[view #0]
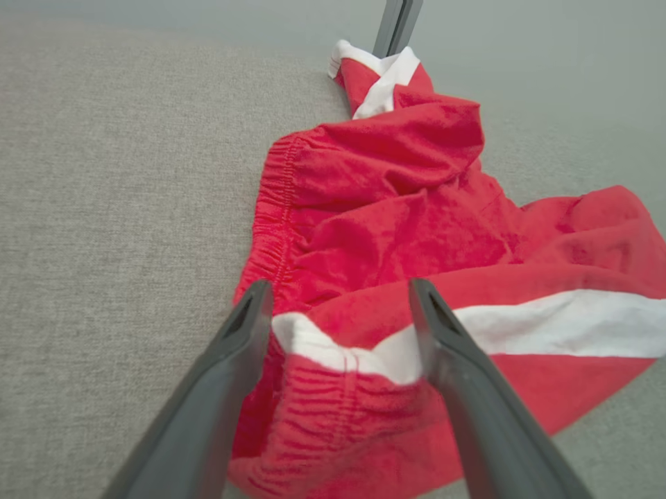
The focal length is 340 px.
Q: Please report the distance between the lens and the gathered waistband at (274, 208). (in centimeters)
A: 16.7
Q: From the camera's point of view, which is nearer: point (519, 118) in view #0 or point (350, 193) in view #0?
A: point (350, 193) in view #0
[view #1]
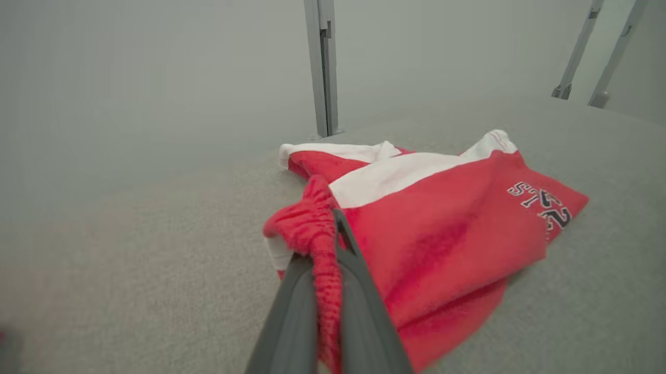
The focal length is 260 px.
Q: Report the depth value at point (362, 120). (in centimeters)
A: 72.4
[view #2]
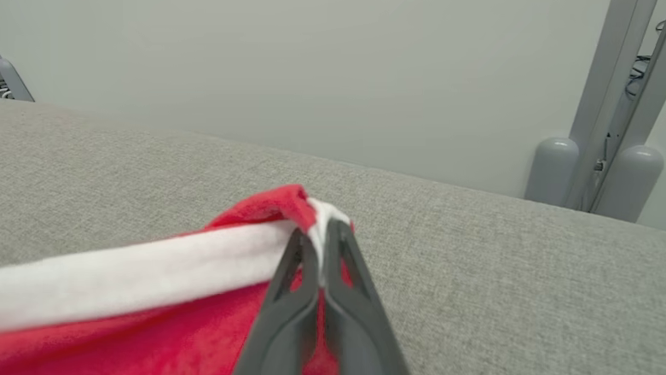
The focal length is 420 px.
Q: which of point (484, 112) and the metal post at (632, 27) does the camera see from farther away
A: point (484, 112)
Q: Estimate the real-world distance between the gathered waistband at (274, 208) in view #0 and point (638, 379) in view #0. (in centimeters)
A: 21.6
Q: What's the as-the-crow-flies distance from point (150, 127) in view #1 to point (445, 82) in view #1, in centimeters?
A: 78.1
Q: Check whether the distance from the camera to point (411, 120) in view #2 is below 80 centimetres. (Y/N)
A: Y
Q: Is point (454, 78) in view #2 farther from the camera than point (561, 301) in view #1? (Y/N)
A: Y
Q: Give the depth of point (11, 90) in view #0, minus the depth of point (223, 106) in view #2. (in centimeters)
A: -33.7
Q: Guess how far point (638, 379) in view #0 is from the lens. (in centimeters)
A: 17.6
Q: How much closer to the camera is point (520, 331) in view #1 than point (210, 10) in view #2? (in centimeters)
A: 30.4
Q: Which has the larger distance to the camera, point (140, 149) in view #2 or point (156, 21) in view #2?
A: point (156, 21) in view #2
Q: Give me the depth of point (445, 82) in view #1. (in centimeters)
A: 77.3
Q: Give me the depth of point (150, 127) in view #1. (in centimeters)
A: 50.1
